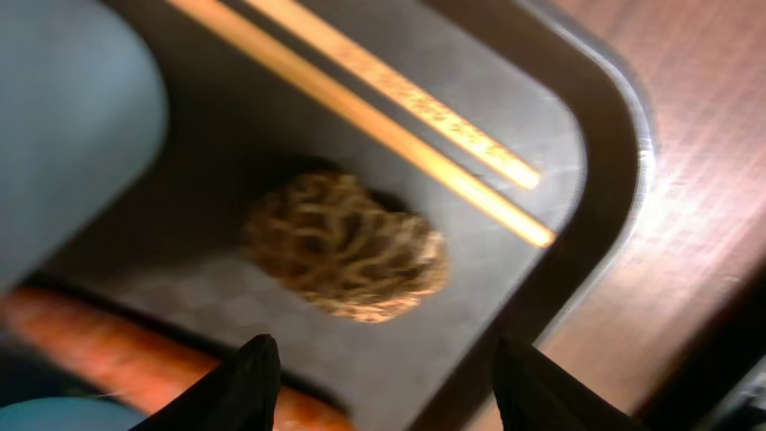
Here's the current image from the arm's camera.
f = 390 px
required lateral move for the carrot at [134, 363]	Left
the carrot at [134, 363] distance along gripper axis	1.9 cm
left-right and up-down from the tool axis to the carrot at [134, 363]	8.0 cm left; 2.5 cm down
